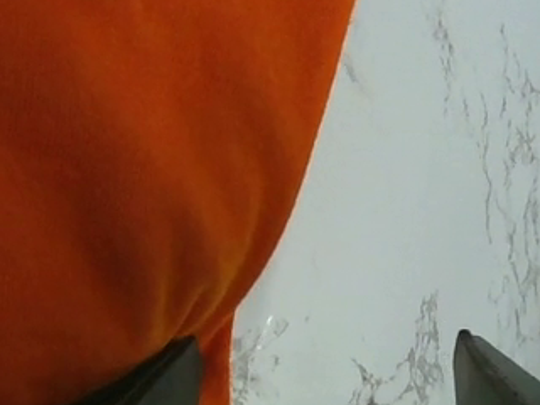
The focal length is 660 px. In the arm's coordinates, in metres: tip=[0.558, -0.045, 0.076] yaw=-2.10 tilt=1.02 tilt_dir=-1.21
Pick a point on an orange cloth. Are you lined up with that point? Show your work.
Orange cloth: pixel (56, 70)
Going straight down, the gripper lands at: (228, 327)
Error right in the image ~ -0.053 m
Error up in the image ~ 0.057 m
Image right, in the arm's axes = (cos(yaw), sin(yaw)) = (cos(-2.10), sin(-2.10)) = (-0.505, -0.863)
Image up, in the arm's axes = (-sin(yaw), cos(yaw)) = (0.863, -0.505)
Move = error right * image right + error up * image up = -0.053 * (-0.505, -0.863) + 0.057 * (0.863, -0.505) = (0.076, 0.017) m
Target = tip + move = (0.558, -0.045) + (0.076, 0.017) = (0.634, -0.028) m
Length of the move = sqrt(0.076**2 + 0.017**2) = 0.078 m
Lined up (within 0.02 m)? 0.078 >= 0.02, so no
